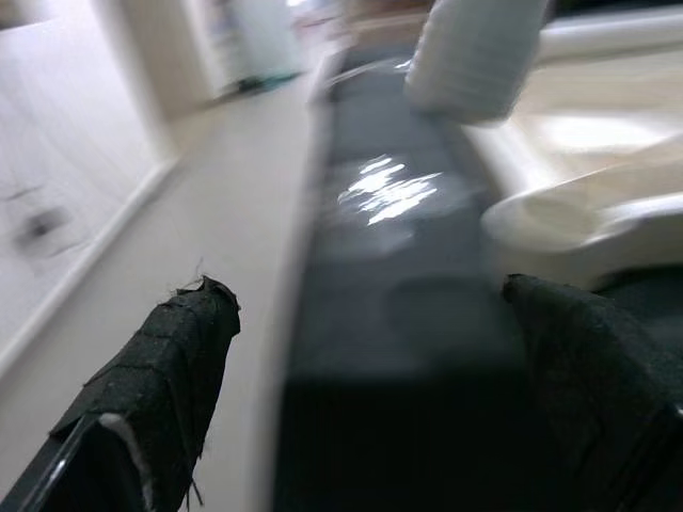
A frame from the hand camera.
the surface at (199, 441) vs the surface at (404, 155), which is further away the surface at (404, 155)
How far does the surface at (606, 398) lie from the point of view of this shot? roughly 7 centimetres
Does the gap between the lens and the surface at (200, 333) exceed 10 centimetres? no
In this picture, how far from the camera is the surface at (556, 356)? roughly 8 centimetres
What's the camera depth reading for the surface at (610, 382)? roughly 7 centimetres
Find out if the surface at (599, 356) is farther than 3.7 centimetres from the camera yes
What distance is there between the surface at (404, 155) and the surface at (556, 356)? roughly 33 centimetres
